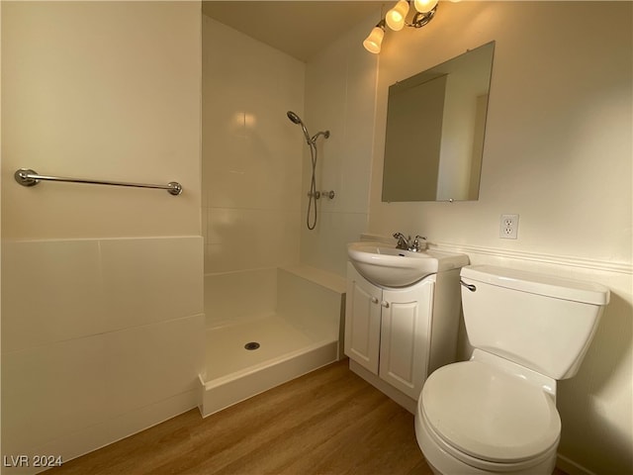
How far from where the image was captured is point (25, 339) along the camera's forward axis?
91 centimetres

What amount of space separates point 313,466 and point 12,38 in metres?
1.88

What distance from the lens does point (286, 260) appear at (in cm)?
242

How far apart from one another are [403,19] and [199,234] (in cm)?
155

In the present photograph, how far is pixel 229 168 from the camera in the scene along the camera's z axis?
202 centimetres

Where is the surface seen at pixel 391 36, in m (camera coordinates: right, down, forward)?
(0.48, -1.31, 1.65)

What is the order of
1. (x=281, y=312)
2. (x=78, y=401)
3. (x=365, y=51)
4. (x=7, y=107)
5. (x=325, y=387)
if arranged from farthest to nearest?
(x=281, y=312) → (x=365, y=51) → (x=325, y=387) → (x=78, y=401) → (x=7, y=107)

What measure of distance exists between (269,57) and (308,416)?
2.55 metres

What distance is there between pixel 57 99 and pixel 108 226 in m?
0.47

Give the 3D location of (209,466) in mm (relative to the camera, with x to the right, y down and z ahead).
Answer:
(-430, 917, 1019)

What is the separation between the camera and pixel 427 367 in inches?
46.4

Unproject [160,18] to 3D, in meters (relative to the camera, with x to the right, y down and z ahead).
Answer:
(-0.66, -0.92, 1.07)

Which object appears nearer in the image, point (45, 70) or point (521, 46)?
point (45, 70)

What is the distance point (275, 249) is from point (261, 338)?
2.53 ft

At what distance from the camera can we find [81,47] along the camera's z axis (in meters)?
0.94

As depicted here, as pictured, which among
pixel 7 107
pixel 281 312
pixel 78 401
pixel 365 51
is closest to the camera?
pixel 7 107

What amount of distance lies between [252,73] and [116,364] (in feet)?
6.95

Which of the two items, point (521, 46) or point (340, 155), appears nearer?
point (521, 46)

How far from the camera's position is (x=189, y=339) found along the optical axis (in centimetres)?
126

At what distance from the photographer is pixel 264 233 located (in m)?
2.26

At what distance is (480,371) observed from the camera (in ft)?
3.14

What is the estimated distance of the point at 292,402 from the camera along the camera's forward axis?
136 centimetres

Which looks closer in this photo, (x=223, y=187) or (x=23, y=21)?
(x=23, y=21)
